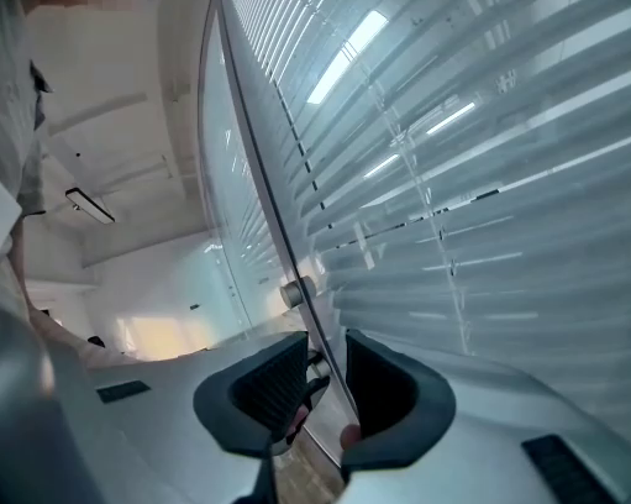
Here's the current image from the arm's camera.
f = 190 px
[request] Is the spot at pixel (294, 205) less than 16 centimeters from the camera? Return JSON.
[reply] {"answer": false}
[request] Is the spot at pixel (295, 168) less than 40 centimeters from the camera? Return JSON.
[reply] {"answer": true}
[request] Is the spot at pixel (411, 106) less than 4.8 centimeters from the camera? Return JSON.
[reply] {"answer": false}
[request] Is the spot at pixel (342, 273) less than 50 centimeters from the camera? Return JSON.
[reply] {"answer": true}
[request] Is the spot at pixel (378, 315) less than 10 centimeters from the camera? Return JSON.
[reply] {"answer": false}
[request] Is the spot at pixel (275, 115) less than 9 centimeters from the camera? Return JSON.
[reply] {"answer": false}
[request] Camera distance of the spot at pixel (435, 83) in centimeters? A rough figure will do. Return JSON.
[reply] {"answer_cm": 7}
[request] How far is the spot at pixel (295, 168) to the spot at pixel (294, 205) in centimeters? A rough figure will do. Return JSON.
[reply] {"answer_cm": 5}
